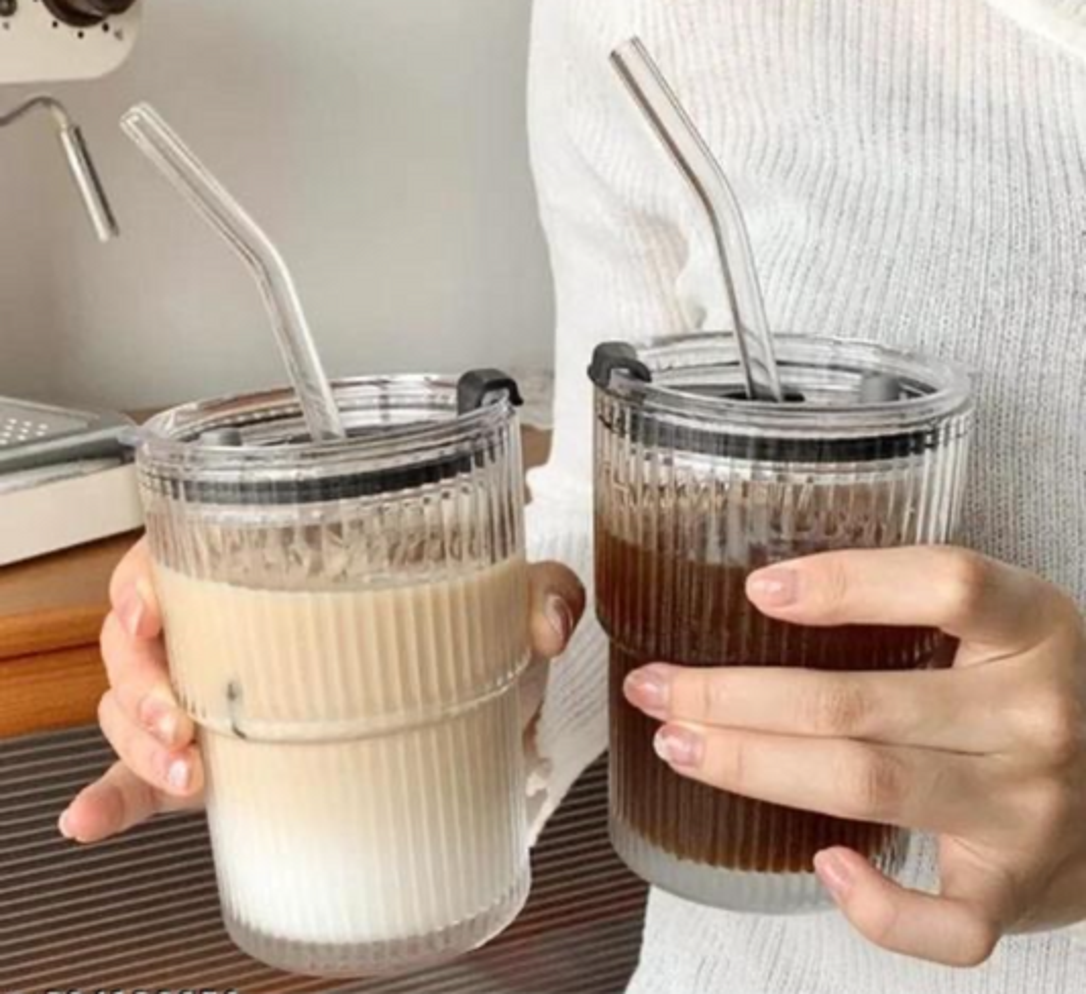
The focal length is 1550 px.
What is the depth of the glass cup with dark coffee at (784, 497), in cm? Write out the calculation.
Edges: (780, 333), (780, 915)
Actual span ≈ 17.6 cm
Apparent span = 915 - 333 = 582 px
Distance from the camera = focal length * actual span / apparent span = 1550 * 17.6 / 582 = 46.9 cm
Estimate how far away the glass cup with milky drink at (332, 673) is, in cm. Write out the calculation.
Edges: (335, 379), (366, 974)
Actual span ≈ 18.4 cm
Apparent span = sqrt((366 - 335)^2 + (974 - 379)^2) = 596 px
Distance from the camera = focal length * actual span / apparent span = 1550 * 18.4 / 596 = 47.9 cm
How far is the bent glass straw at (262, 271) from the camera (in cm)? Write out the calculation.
Edges: (141, 103), (343, 430)
Actual span ≈ 11.8 cm
Apparent span = sqrt((343 - 141)^2 + (430 - 103)^2) = 384 px
Distance from the camera = focal length * actual span / apparent span = 1550 * 11.8 / 384 = 47.6 cm
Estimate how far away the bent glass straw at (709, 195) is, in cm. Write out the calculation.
Edges: (634, 36), (782, 394)
Actual span ≈ 11.8 cm
Apparent span = sqrt((782 - 634)^2 + (394 - 36)^2) = 387 px
Distance from the camera = focal length * actual span / apparent span = 1550 * 11.8 / 387 = 47.3 cm
